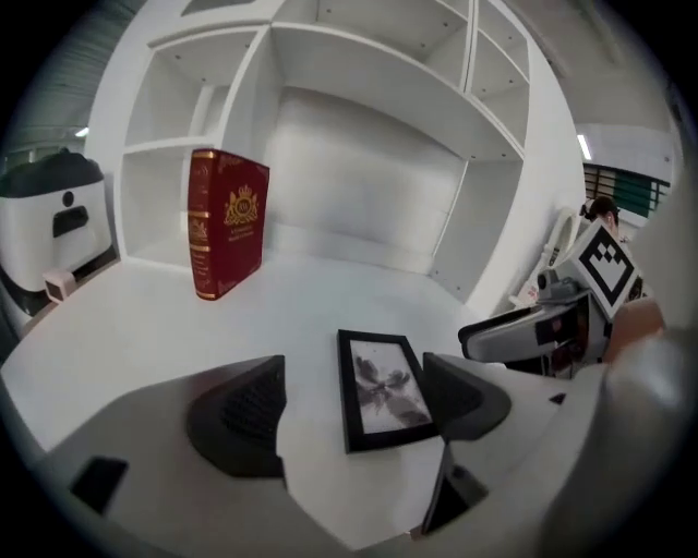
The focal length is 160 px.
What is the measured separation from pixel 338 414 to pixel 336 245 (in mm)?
470

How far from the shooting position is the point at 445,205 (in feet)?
1.908

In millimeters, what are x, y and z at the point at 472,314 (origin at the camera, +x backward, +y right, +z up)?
(-438, 376, -116)

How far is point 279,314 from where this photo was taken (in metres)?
0.240

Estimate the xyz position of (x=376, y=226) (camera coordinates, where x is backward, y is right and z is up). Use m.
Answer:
(-0.580, 0.091, 0.187)

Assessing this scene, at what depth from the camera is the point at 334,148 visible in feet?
1.471

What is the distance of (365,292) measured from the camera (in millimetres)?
385

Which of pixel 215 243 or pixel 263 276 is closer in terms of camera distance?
pixel 215 243

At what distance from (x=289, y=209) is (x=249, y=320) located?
0.423 meters

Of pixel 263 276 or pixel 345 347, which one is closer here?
pixel 345 347

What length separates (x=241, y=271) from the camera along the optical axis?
277 millimetres

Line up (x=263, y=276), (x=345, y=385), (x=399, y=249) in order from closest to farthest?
(x=345, y=385)
(x=263, y=276)
(x=399, y=249)

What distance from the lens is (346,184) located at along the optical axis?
1.655ft

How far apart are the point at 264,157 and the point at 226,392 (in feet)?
2.036

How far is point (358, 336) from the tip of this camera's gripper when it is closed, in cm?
12.3

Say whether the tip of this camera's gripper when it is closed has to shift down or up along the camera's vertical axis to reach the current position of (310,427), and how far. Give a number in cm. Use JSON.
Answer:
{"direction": "down", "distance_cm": 8.3}

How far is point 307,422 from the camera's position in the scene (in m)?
0.120

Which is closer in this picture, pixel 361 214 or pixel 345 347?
pixel 345 347

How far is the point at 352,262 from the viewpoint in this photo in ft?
1.847

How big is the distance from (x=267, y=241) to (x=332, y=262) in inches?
8.37

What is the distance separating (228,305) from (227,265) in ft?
0.215

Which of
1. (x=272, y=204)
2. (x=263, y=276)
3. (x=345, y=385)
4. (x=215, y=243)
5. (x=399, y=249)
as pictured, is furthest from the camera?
(x=399, y=249)

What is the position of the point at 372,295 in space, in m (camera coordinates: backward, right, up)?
(-0.378, 0.048, -0.043)

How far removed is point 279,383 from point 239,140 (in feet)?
1.650

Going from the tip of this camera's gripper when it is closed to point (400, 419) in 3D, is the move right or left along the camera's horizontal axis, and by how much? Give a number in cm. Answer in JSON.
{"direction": "right", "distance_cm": 4.2}

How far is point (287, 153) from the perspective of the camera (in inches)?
16.97

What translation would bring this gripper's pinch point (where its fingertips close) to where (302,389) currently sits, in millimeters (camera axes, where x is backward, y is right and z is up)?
(-38, -59, -64)
